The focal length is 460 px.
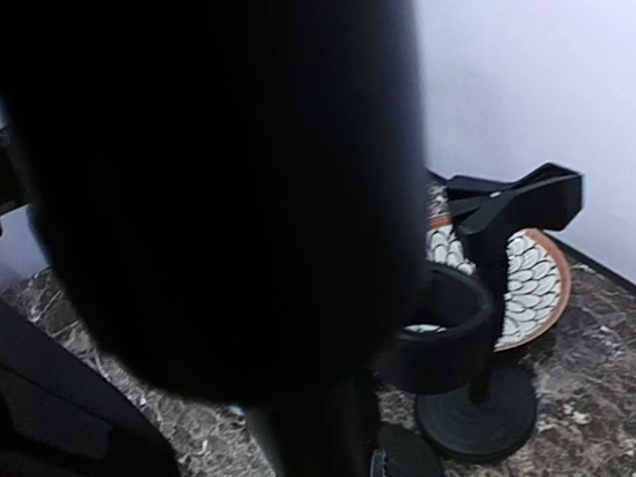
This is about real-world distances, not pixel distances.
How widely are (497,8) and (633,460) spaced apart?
1.574ft

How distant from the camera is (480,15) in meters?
0.481

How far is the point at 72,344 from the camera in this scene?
0.523 m

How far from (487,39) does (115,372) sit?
581 millimetres

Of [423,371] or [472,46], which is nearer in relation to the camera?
[423,371]

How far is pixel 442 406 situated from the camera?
364 millimetres

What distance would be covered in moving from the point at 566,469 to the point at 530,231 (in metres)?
0.270

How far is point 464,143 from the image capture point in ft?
2.017

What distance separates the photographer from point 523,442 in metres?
0.328

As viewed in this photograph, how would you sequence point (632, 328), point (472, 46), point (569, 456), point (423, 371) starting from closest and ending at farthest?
point (423, 371)
point (569, 456)
point (632, 328)
point (472, 46)

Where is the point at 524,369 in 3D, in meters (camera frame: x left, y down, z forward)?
(-0.192, 0.123, 0.389)

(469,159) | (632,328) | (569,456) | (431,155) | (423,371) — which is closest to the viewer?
(423,371)

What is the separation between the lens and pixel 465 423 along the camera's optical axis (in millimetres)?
345

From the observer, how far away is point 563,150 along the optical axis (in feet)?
1.534

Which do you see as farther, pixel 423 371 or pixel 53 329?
pixel 53 329

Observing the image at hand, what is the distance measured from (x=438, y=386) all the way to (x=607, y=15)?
390 millimetres

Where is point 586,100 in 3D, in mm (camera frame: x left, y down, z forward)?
(-279, -145, 411)

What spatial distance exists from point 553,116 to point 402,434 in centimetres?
37.3

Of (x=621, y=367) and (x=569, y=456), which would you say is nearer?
(x=569, y=456)

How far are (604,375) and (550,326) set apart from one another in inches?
2.96

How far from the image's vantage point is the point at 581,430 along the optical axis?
0.326 metres

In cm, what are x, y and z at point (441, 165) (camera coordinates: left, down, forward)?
(-18.8, -11.2, 68.3)

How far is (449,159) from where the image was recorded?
0.658 m
